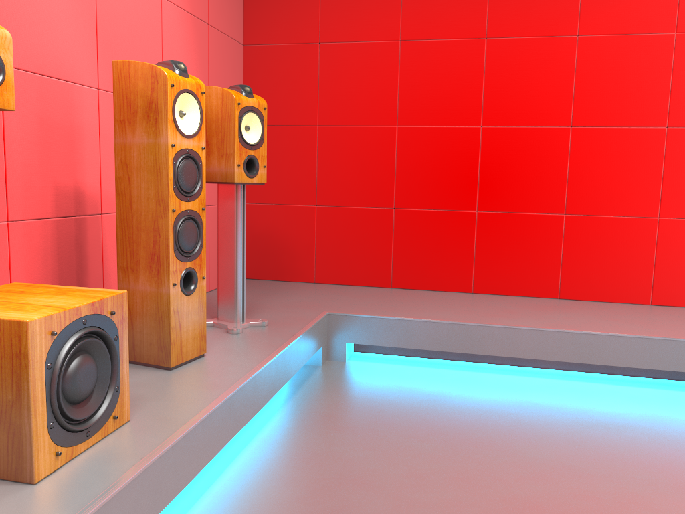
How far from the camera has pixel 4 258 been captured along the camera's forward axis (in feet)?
6.37

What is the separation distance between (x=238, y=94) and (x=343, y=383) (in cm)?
134

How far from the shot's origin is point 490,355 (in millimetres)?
3045

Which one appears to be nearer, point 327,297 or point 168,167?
point 168,167

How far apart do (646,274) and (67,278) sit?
300 centimetres

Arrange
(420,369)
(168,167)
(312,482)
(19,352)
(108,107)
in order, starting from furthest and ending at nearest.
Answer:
(420,369)
(108,107)
(168,167)
(312,482)
(19,352)

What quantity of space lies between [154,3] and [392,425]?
215 cm

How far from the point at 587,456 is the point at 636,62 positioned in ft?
7.52

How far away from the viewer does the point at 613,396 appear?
2.61 meters

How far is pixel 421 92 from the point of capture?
140 inches

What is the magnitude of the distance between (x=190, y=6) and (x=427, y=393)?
7.44ft

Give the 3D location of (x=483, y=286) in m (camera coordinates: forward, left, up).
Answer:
(3.60, -0.85, -0.18)

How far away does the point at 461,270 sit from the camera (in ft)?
11.9

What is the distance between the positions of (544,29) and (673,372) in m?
1.96

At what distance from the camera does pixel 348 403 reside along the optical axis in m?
2.46

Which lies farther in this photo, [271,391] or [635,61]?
[635,61]

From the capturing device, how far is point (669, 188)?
3.31m

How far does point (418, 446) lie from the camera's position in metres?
2.07

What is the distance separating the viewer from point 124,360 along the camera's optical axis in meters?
1.57

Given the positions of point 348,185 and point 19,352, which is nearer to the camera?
point 19,352

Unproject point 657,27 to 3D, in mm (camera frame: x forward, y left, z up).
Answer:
(3230, -1714, 1247)

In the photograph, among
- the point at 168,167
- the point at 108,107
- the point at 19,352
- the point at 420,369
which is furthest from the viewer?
the point at 420,369

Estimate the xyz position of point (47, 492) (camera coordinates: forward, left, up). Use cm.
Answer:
(124, 62, -49)
